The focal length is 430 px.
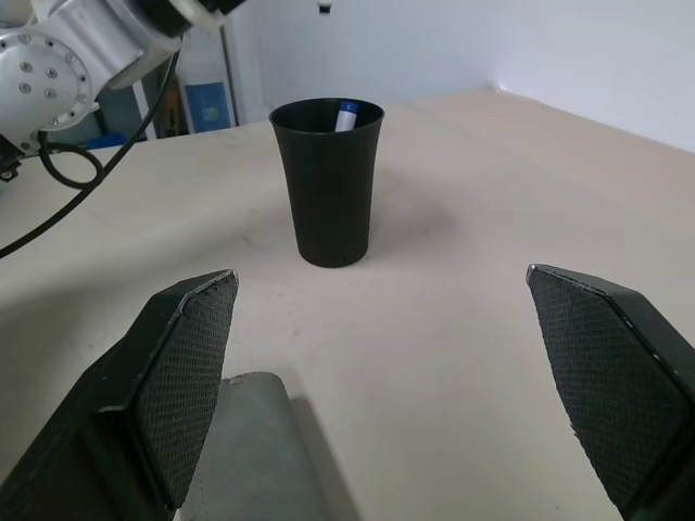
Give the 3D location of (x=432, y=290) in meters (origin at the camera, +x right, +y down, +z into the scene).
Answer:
(0.067, 0.021, 0.316)

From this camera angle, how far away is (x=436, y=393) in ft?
0.782

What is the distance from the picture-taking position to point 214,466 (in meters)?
0.194

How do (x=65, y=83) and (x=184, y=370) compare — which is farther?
(x=65, y=83)

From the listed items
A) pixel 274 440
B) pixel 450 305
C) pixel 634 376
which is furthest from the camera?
pixel 450 305

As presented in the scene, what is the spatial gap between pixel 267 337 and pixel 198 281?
0.200 meters

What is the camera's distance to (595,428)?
0.075 meters

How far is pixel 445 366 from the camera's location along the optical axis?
0.254 m

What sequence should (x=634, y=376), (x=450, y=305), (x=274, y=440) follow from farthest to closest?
(x=450, y=305), (x=274, y=440), (x=634, y=376)

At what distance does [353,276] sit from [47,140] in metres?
0.229

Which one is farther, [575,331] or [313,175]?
[313,175]

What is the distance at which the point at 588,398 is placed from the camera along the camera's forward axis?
7.7 cm

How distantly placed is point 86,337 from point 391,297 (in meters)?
0.215

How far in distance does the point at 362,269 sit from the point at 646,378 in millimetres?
281

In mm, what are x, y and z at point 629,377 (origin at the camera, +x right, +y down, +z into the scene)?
(45, 18, 66)

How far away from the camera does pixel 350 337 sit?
281mm

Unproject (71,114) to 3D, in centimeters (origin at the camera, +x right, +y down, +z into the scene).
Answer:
(-17.3, -9.4, 27.1)

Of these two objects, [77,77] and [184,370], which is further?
[77,77]

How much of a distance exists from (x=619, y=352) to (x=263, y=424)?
175 mm

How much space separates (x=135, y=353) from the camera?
6.4 cm

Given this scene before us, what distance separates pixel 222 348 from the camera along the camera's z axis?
0.092 metres

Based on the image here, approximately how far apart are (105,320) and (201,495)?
17.4cm

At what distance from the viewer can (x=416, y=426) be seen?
222 millimetres
